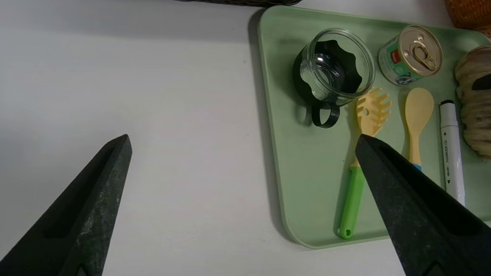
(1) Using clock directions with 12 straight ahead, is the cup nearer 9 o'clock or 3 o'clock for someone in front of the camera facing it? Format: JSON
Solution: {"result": "9 o'clock"}
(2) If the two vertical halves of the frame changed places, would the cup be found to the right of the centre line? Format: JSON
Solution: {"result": "no"}
